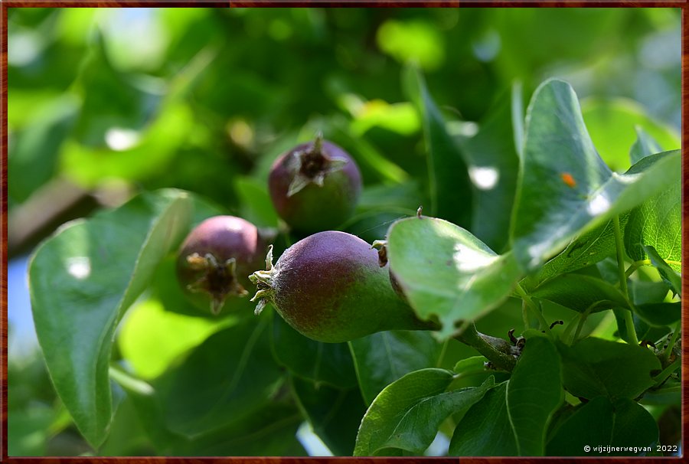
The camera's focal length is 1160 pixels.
Input: How far would I have to move to get from the reddish-purple fruit @ (333, 290) to the green leaf @ (98, 295) in a straight line?
Output: About 8.6cm.
Input: Can you tell how far the reddish-purple fruit @ (333, 290) is from the camera?
Output: About 22.7cm.
Input: Estimate the camera's range to the green leaf @ (98, 295).
Output: About 28.9cm.
Input: Roughly how far is pixel (172, 379) from pixel (64, 256) in the actual scene?
Output: About 4.9cm.
Input: Which of these is closer to the viewer: pixel (64, 256) or pixel (346, 251)?
Output: Pixel (346, 251).
